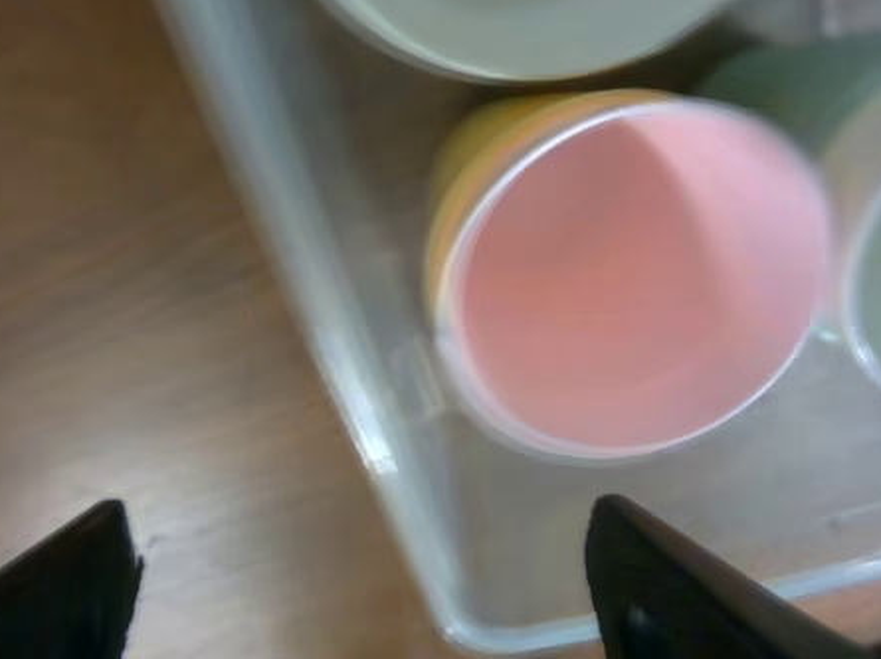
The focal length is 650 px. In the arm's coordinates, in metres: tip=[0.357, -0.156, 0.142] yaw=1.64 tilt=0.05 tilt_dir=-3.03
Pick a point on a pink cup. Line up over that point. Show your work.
Pink cup: pixel (689, 321)
Where the gripper would land: (368, 233)
Gap right in the image: about 0.075 m
Gap up in the image: about 0.008 m, after correcting for the viewing angle (in raw pixels, the point is below the landing spot)
Image right, in the arm's axes = (cos(yaw), sin(yaw)) = (cos(1.64), sin(1.64)) = (-0.069, 0.998)
Image up, in the arm's axes = (-sin(yaw), cos(yaw)) = (-0.998, -0.069)
Move = gap right * image right + gap up * image up = 0.075 * (-0.069, 0.998) + 0.008 * (-0.998, -0.069) = (-0.013, 0.074) m
Target = tip + move = (0.357, -0.156) + (-0.013, 0.074) = (0.344, -0.082) m
Length of the move = sqrt((-0.013)^2 + 0.074^2) = 0.075 m
Lined up before the move (within 0.02 m)? 0.075 >= 0.02, so no
